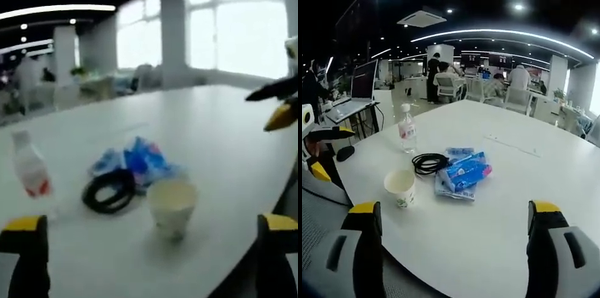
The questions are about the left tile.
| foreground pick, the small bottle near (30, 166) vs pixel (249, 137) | The small bottle near (30, 166) |
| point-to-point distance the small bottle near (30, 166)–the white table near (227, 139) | 0.587 m |
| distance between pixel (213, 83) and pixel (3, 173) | 2.912 m |
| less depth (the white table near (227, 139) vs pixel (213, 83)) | The white table near (227, 139) |
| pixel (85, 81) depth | 3.223 m |
